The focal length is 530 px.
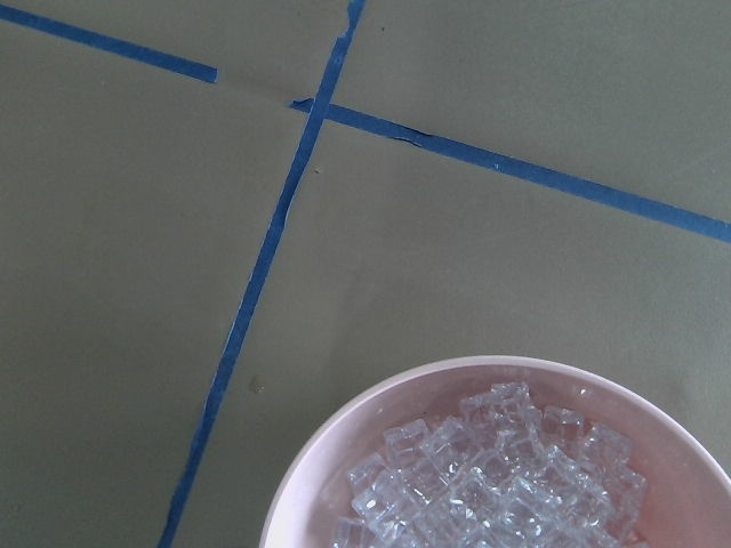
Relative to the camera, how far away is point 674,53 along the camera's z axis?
299 millimetres

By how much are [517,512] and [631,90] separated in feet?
0.780

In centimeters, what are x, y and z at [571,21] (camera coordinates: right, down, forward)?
(11.9, -14.7, 30.8)

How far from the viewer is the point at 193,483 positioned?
0.330m

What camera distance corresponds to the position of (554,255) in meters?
0.304

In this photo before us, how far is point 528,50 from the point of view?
12.23 inches

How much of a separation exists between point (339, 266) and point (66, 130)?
0.208 meters

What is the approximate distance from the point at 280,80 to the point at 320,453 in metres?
0.226

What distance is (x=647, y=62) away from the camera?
30.1cm

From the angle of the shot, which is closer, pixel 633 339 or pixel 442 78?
pixel 633 339

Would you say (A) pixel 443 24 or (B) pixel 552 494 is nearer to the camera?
(B) pixel 552 494

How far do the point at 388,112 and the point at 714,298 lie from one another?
0.213m

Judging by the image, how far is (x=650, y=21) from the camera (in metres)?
0.301

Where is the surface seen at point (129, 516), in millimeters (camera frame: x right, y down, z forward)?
(-151, 156, 335)

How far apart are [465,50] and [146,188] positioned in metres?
0.218

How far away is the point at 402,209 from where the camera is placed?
31.8 cm

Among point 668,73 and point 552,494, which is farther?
point 668,73

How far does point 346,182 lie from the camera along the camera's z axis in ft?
1.062

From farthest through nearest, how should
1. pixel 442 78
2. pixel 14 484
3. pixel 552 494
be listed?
pixel 14 484, pixel 442 78, pixel 552 494

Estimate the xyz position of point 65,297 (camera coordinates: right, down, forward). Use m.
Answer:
(-0.199, 0.017, 0.348)

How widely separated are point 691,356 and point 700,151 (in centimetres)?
11.5

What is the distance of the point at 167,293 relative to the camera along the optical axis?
33.8 centimetres

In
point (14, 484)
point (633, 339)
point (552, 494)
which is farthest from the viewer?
point (14, 484)
